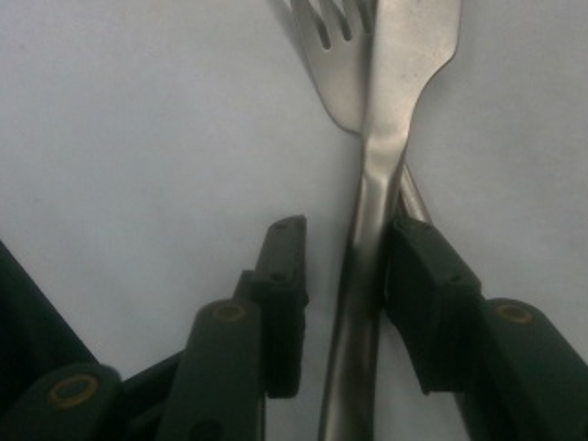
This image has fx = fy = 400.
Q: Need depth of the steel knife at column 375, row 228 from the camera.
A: 3.4 inches
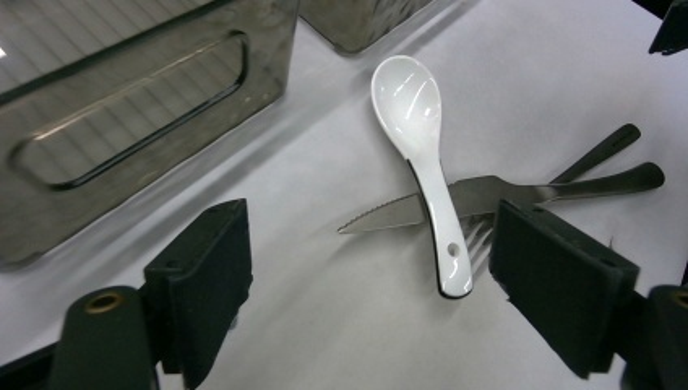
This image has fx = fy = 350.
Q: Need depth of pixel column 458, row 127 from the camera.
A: 8.6 inches
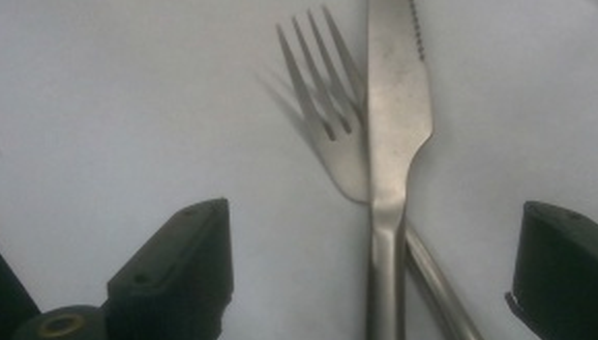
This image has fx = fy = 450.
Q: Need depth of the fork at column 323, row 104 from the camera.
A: 6.2 inches
